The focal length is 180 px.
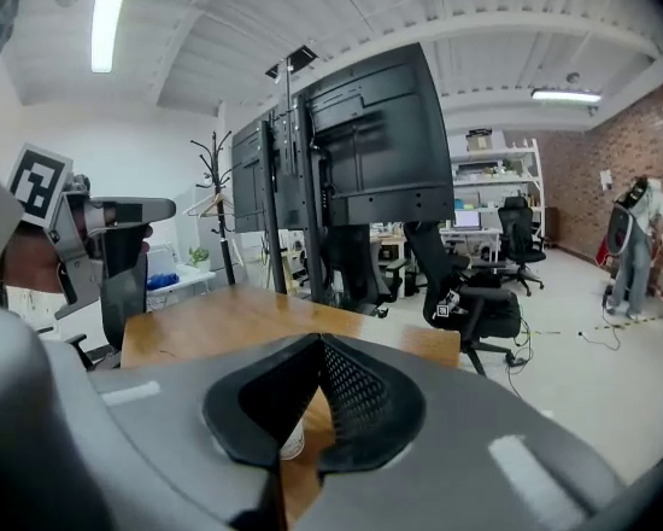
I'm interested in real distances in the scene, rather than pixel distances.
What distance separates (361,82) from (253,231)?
0.831m

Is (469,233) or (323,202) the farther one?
(469,233)

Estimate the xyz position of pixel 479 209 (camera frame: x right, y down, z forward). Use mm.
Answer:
(2176, -776, 2185)

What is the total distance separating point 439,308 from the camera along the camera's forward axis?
93.0cm

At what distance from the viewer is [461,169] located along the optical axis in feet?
7.866

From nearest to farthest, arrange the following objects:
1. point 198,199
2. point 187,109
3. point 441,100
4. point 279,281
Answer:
1. point 279,281
2. point 198,199
3. point 187,109
4. point 441,100

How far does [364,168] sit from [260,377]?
0.627 m

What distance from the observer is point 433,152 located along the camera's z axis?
17.25 inches

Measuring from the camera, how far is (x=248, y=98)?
181.1 cm

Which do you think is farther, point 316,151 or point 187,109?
point 187,109

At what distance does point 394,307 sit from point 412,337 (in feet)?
5.322

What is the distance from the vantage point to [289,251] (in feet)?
7.019

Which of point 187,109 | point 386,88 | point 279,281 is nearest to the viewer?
point 386,88

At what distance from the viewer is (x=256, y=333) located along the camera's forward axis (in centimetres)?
45.6

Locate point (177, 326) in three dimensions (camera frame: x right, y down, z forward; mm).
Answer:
(-507, 214, 484)

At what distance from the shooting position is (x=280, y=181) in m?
0.729

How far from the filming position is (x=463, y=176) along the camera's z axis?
2379 mm

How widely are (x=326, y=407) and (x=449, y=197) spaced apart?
572 mm

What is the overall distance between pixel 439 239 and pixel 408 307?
3.013 feet

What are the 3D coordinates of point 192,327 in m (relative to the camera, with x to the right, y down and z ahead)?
(-0.437, 0.206, 0.480)

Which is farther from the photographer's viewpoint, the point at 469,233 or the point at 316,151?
the point at 469,233

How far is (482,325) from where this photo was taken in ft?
2.479

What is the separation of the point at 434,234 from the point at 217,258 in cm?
181.5
